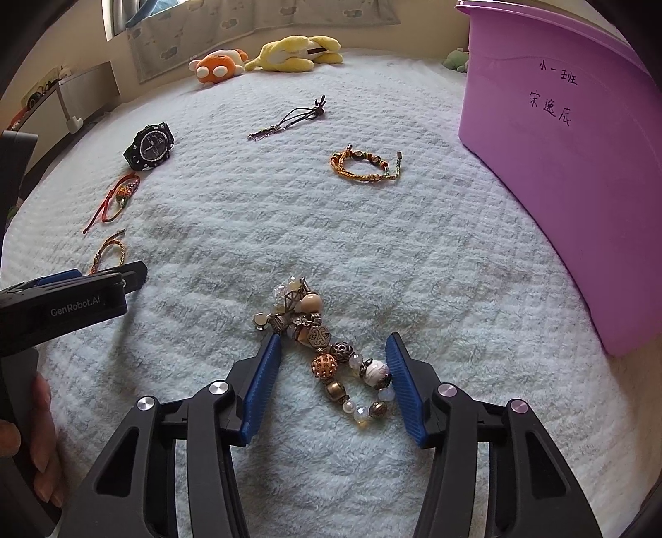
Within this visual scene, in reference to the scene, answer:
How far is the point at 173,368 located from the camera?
10.6cm

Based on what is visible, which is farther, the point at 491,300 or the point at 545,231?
the point at 545,231

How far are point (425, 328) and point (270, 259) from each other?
9.1cm

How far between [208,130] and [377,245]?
11.07 inches

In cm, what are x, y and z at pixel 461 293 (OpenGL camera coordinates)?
(7.2, -0.6, -13.1)

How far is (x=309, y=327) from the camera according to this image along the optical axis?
0.374 ft

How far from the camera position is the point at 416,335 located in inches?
4.63

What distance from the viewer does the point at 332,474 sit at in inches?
3.30

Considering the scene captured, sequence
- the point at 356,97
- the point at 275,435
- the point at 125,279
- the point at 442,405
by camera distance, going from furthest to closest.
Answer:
the point at 356,97, the point at 125,279, the point at 275,435, the point at 442,405

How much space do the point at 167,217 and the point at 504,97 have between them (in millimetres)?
309

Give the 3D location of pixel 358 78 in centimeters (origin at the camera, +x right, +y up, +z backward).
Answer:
(5.5, 43.5, -41.0)

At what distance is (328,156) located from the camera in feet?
0.675

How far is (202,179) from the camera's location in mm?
191

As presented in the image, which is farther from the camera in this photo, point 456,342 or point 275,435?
point 456,342

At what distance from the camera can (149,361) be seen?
0.106 metres

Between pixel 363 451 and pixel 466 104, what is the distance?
12.90 inches

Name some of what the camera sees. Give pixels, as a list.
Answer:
- gold-orange bracelet [364, 156]
- dark cord pendant [289, 120]
- purple bin [558, 165]
- beaded charm bracelet [326, 364]

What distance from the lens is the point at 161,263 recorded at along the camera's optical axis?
14.0 cm
